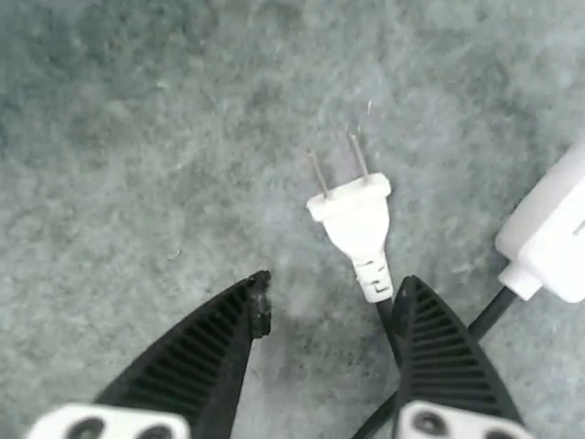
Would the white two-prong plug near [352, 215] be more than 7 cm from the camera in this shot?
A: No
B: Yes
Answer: B
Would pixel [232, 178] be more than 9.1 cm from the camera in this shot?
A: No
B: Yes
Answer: B
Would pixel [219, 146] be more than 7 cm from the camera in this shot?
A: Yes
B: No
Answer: A
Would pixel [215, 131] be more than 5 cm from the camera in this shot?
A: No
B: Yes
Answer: B
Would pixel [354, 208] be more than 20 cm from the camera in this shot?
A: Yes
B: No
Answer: B
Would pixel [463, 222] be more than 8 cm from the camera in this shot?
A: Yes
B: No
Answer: A
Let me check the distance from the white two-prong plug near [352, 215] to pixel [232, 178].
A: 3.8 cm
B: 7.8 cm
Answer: A
